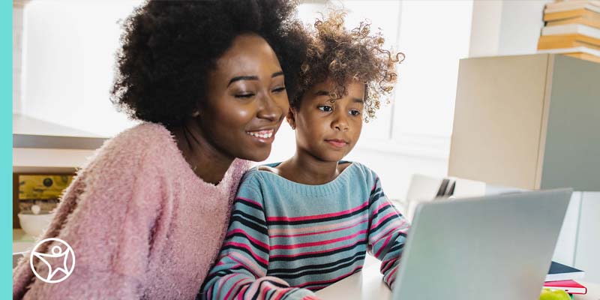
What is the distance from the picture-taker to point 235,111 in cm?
74

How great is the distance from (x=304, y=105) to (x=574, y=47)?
1.46 meters

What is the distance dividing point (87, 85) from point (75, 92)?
109 mm

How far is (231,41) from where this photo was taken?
74 cm

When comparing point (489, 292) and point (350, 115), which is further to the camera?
point (350, 115)

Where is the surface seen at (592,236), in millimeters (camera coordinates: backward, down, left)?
(-2027, 378, -1276)

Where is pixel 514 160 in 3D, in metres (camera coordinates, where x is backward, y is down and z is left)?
(-1.50, 0.03, -0.69)

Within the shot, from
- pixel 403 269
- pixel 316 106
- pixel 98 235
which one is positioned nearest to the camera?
pixel 403 269

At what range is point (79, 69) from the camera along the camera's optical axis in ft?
11.8

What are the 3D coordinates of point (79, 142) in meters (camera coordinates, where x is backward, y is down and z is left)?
(-1.28, -0.02, 0.61)

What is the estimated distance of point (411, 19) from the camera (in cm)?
311

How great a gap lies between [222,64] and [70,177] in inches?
26.1

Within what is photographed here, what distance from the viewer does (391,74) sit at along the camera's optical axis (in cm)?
113

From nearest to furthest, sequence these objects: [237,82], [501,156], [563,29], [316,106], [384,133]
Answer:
[237,82]
[316,106]
[501,156]
[563,29]
[384,133]

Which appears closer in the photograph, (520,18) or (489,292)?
(489,292)

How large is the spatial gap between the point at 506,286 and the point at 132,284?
1.74 ft

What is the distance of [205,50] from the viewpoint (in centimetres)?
72

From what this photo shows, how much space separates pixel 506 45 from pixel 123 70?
1885 mm

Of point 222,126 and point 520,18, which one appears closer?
point 222,126

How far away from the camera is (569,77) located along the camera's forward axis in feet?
4.67

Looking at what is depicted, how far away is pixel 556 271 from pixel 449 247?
0.75 meters

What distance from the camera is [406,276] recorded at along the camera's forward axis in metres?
0.51

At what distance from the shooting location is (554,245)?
0.75 meters
